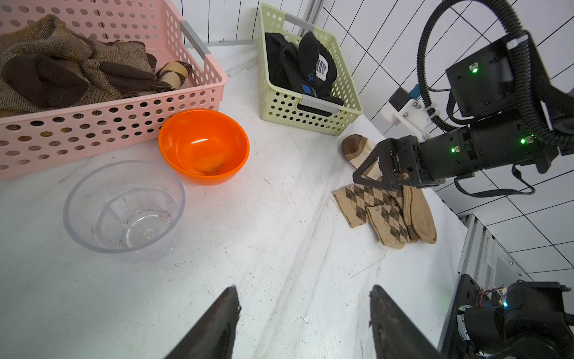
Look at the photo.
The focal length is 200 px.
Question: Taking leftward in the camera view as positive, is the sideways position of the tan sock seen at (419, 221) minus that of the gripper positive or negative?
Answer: negative

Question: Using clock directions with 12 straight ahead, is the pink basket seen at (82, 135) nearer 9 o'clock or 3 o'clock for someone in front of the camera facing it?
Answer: 3 o'clock

